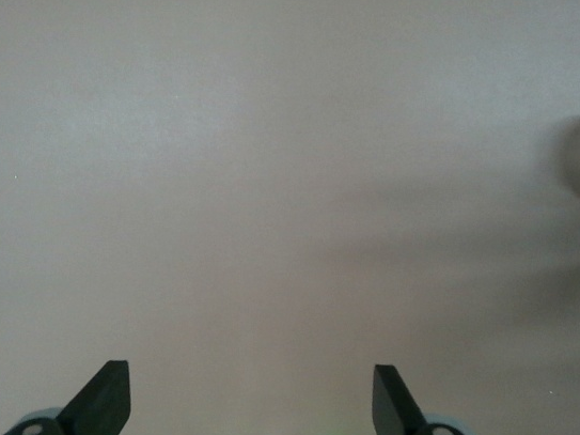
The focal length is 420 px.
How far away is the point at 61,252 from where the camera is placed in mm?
654

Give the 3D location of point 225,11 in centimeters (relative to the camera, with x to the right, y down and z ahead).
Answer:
(-9.3, -29.9, 60.6)

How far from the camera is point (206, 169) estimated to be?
640mm

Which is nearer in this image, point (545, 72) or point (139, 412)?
point (545, 72)

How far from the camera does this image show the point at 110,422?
131 millimetres

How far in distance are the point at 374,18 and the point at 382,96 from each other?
0.364ft

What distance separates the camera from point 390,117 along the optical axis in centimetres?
63.6

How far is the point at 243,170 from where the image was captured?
2.105 feet

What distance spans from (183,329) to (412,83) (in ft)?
1.745

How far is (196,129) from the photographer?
0.630m

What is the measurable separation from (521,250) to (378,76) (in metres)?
0.360

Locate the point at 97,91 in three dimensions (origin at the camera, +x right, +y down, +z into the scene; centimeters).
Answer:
(-28.9, -18.9, 61.8)

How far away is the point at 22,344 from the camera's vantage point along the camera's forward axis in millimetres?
676

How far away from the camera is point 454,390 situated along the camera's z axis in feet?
2.324

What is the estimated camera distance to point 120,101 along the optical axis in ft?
2.036

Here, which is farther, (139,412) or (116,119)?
(139,412)

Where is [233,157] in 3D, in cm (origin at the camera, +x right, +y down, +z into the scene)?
(-8.7, -9.2, 63.8)

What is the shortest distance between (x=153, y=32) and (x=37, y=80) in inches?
7.46

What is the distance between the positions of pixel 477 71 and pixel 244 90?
1.149 feet

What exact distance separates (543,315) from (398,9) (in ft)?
1.774
